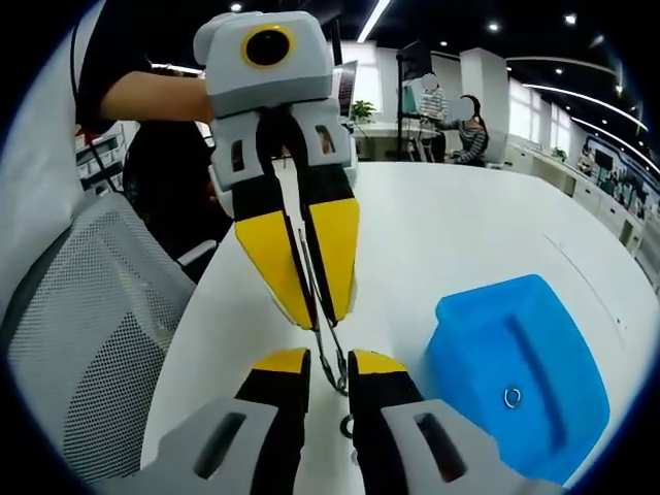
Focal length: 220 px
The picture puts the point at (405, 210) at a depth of 0.344 meters.
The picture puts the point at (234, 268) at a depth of 0.249 meters.
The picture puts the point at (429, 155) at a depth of 2.006 meters.
